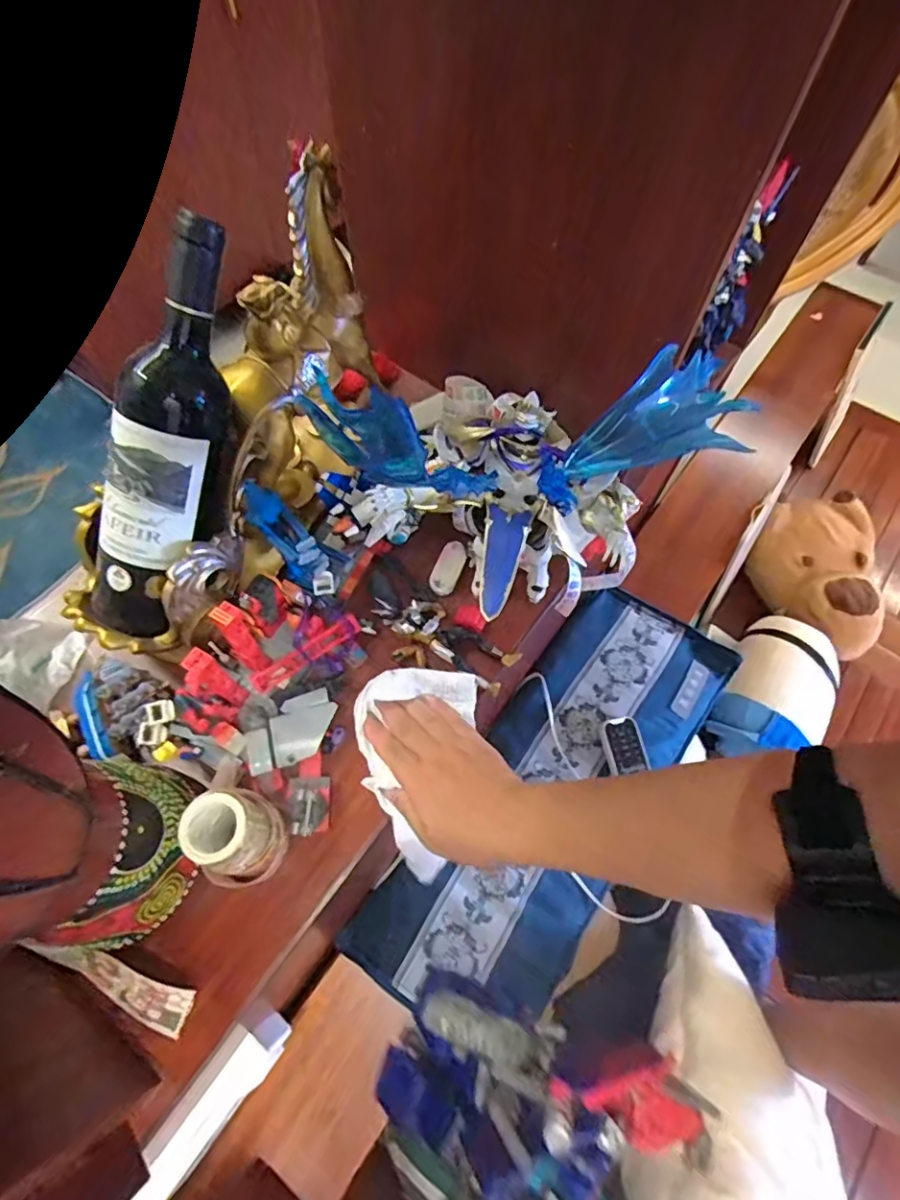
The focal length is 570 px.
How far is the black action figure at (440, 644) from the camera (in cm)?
49.8
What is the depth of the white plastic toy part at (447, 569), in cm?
53.9
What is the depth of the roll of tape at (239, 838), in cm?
39.4
